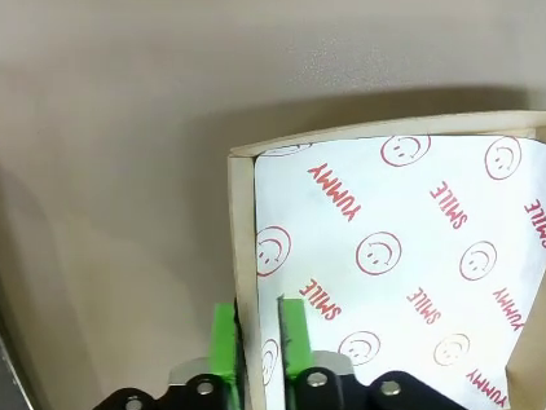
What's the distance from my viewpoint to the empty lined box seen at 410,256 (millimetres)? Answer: 175
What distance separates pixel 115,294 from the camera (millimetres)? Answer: 168
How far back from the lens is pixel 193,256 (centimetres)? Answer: 16.6
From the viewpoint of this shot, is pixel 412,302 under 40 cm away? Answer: yep
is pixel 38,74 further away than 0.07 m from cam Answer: yep
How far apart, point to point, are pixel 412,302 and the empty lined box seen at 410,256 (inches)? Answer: 0.8
